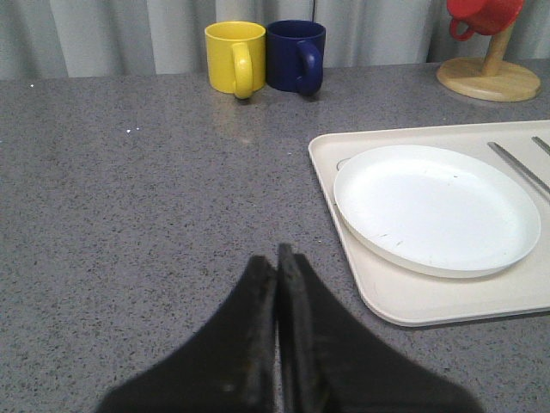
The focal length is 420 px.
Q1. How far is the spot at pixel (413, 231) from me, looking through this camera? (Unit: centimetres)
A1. 39

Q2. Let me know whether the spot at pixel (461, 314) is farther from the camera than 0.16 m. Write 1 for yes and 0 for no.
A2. 1

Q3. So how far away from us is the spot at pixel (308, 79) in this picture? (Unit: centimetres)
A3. 59

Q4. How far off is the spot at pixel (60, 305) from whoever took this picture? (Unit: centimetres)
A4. 32

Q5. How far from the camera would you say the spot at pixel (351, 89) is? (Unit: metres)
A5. 0.64

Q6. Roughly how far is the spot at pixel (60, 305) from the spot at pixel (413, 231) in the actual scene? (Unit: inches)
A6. 12

